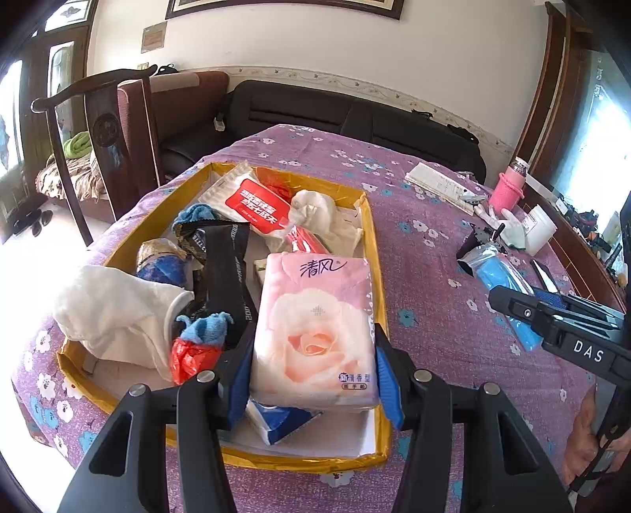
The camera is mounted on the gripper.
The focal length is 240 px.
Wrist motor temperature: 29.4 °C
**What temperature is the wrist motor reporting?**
The wrist motor is reporting 29.4 °C.

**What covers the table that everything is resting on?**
The table is covered with a purple cloth with a floral pattern.

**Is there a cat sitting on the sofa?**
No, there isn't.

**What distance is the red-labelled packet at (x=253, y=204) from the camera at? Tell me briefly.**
Approximately 0.245 m.

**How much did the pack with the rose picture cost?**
Can't tell from the photo.

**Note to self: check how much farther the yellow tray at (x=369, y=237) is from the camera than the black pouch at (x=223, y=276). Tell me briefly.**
Close to 0.086 m.

